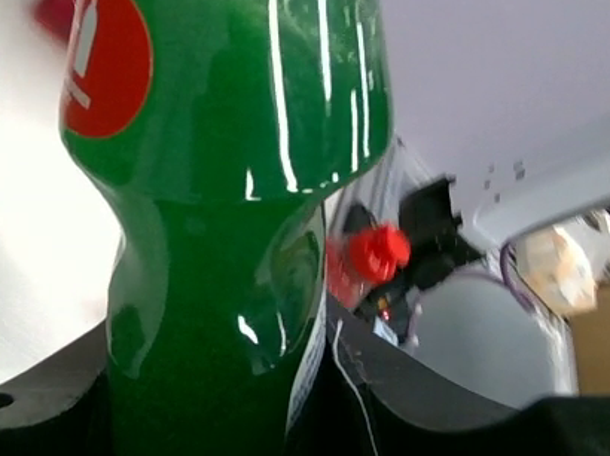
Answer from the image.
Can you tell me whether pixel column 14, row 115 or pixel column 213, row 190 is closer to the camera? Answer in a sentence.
The nearer to the camera, of pixel column 14, row 115 and pixel column 213, row 190, is pixel column 213, row 190.
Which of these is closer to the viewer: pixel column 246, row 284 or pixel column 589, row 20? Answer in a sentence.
Of pixel column 246, row 284 and pixel column 589, row 20, the lower depth value goes to pixel column 246, row 284.
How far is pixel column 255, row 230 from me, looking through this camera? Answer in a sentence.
The distance between the lens and pixel column 255, row 230 is 6.8 cm.
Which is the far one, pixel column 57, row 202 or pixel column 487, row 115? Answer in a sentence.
In terms of distance to the camera, between pixel column 57, row 202 and pixel column 487, row 115 the larger belongs to pixel column 487, row 115.
